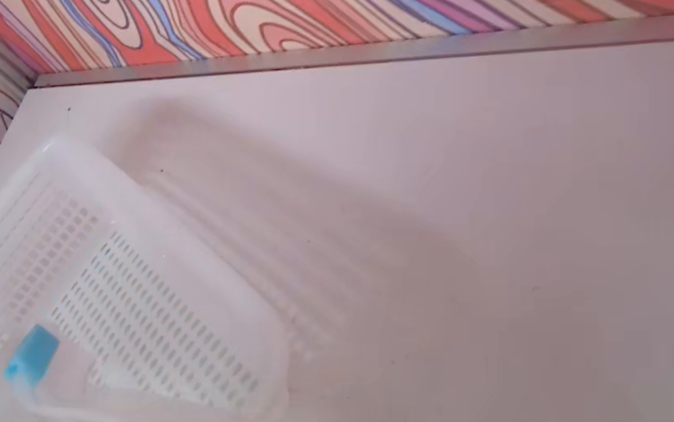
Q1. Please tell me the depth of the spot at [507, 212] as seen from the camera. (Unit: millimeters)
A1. 410 millimeters

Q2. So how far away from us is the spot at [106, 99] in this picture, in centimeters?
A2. 65.2 centimeters

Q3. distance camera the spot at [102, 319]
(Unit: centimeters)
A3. 47.7 centimeters

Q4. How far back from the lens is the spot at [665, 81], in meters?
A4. 0.417 meters

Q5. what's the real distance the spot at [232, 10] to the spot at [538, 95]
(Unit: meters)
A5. 0.301 meters

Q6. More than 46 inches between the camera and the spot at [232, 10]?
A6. nope

